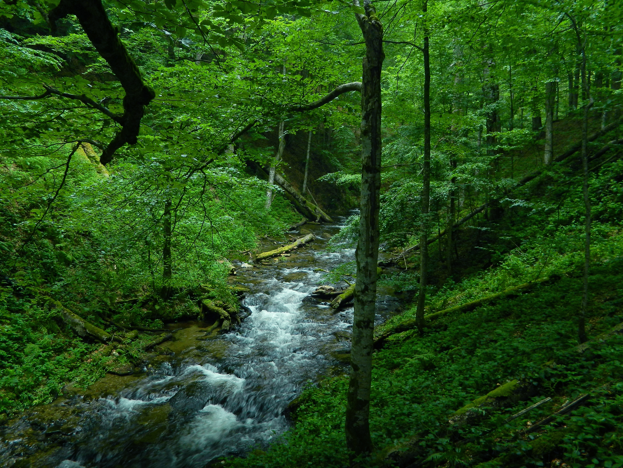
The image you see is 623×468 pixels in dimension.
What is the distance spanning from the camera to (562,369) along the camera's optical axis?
512cm

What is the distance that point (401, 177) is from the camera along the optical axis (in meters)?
11.3

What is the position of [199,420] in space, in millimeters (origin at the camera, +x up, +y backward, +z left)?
(-3695, -6868, 2251)

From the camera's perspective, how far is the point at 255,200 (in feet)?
47.2

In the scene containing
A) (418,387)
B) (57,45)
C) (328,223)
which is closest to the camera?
(418,387)

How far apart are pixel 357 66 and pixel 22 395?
9072 millimetres

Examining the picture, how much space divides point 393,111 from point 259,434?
7.71m

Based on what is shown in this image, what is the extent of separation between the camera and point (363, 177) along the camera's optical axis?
163 inches

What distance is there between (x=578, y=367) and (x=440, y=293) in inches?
216

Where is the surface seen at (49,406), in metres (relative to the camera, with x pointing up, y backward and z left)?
(-3.37, -6.57, 5.13)

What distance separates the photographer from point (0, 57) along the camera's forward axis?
5.79 metres

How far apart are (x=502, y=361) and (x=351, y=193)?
86.1 feet

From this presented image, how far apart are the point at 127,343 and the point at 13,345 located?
7.82ft

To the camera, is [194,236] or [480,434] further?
[194,236]

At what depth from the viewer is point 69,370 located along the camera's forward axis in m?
7.38

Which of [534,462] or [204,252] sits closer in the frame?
[534,462]

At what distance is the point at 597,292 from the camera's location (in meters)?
7.18

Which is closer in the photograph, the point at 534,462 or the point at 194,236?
the point at 534,462

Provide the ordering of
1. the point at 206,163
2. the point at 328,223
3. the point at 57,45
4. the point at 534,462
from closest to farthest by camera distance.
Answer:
the point at 534,462, the point at 206,163, the point at 57,45, the point at 328,223

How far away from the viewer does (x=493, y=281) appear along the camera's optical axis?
9.81 metres

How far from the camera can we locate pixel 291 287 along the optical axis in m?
13.3

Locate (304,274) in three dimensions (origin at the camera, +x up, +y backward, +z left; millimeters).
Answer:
(-1676, -14745, 325)

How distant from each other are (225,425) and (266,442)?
1.13m
